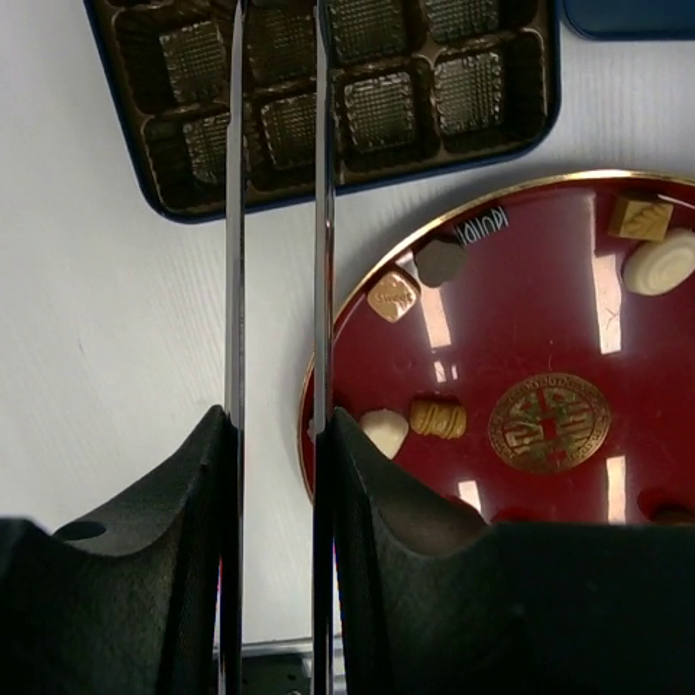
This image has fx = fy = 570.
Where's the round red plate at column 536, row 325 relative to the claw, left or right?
right

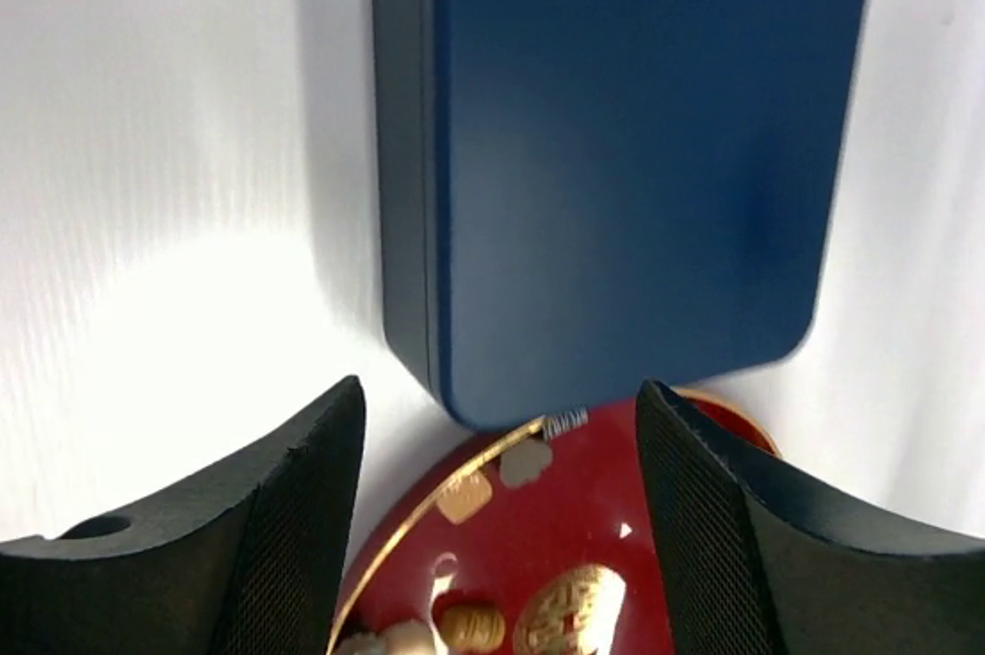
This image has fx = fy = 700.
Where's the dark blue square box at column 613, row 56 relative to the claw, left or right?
right

